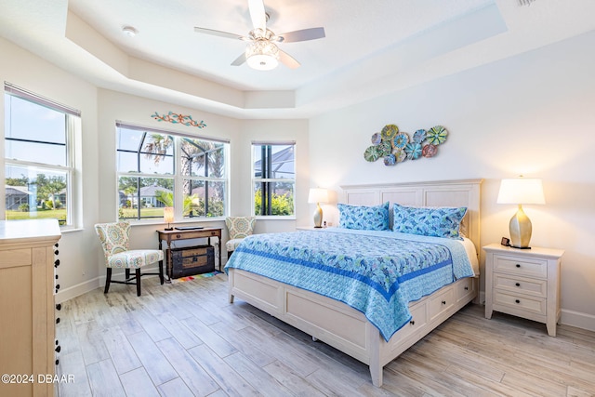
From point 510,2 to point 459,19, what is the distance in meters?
0.63

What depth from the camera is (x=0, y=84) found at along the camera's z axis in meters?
2.58

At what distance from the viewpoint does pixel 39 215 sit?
3098mm

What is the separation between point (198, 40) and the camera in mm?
3080

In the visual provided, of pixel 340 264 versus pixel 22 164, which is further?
pixel 22 164

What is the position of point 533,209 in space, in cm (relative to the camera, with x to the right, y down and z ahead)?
(251, 12, 288)

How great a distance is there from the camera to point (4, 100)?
263 cm

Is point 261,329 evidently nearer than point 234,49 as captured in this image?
Yes

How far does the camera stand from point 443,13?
263 centimetres

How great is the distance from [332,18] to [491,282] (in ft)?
10.1

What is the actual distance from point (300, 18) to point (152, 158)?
315 cm

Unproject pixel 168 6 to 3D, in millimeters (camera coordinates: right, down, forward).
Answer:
(-1202, -1788, 2529)

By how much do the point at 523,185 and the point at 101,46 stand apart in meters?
4.63

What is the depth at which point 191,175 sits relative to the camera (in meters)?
4.80

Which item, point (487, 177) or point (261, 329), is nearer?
point (261, 329)

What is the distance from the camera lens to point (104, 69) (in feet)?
10.5

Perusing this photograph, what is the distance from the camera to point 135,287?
3719mm

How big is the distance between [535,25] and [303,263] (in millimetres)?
2972

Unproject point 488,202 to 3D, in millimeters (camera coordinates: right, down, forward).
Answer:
(2229, 43, 3160)

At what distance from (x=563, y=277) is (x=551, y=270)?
528 mm

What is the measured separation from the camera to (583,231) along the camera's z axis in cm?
261

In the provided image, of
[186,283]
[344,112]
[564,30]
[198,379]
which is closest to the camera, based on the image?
[198,379]

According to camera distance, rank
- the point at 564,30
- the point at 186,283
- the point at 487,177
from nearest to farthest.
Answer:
1. the point at 564,30
2. the point at 487,177
3. the point at 186,283
